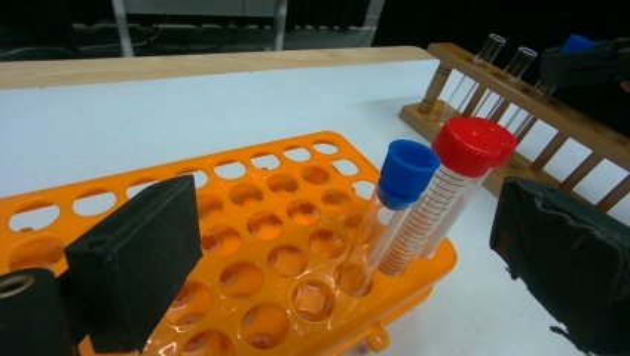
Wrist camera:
(1) I'd like the distance from the camera to point (x=413, y=92). [mm] Digits only.
Solution: 428
(2) What distance is there between point (x=82, y=187) and point (x=546, y=334) in mm? Digits only.
Solution: 277
(3) how far away is point (x=413, y=92) from point (x=134, y=238)
[mm] Digits only.
Solution: 421
